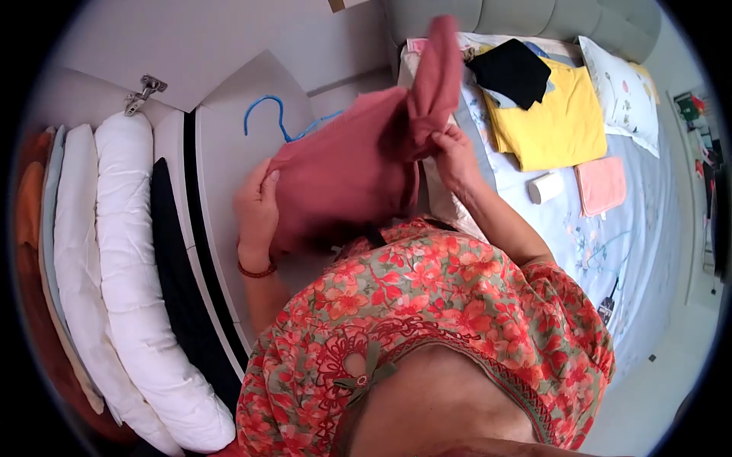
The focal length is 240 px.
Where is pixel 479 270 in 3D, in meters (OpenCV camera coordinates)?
(0.101, 0.045, 0.204)

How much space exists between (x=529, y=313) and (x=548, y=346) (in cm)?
4.1

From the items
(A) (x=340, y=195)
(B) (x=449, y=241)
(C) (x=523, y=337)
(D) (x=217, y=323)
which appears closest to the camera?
(C) (x=523, y=337)

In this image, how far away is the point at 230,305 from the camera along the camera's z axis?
360mm

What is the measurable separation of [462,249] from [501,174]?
499 millimetres

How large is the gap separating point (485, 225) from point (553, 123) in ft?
1.806

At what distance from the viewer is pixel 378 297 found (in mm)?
232

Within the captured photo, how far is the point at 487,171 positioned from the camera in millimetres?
607

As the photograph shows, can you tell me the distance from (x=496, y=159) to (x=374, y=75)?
73.4cm

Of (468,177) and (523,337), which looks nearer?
(523,337)

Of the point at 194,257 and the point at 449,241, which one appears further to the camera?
the point at 194,257

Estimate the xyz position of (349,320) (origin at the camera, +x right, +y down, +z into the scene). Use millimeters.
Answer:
(-24, 96, 218)

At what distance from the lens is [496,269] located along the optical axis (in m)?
0.202

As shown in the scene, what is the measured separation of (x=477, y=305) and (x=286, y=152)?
11.08 inches

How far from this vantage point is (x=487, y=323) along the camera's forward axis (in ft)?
0.562

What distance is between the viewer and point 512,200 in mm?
606

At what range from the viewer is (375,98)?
33.8cm

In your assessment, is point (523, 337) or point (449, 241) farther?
point (449, 241)

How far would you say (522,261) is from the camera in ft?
1.039

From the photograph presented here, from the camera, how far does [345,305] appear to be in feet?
0.755

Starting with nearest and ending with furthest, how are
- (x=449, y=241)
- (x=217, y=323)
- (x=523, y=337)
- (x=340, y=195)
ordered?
(x=523, y=337) → (x=449, y=241) → (x=217, y=323) → (x=340, y=195)

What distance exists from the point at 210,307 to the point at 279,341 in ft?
0.745

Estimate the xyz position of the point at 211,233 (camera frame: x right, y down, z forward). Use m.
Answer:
(-0.299, 0.019, 0.359)
